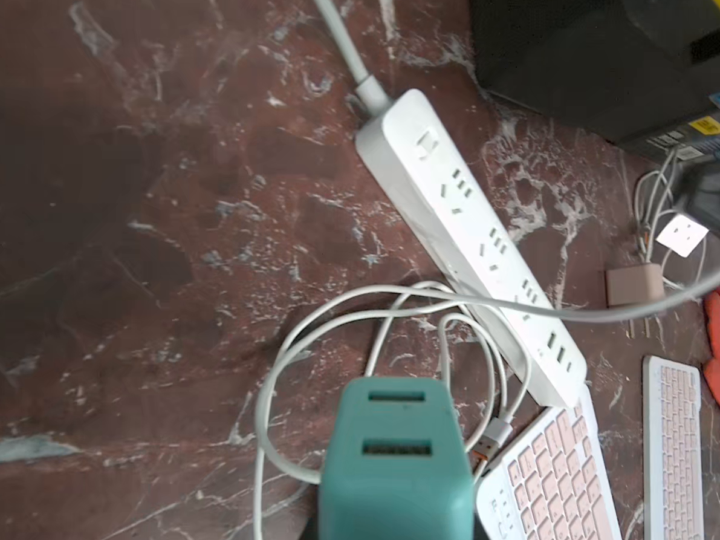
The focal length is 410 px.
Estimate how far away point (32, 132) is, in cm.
13.8
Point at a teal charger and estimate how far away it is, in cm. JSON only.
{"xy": [398, 480], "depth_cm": 6.5}
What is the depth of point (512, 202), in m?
0.303
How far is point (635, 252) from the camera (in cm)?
42.8
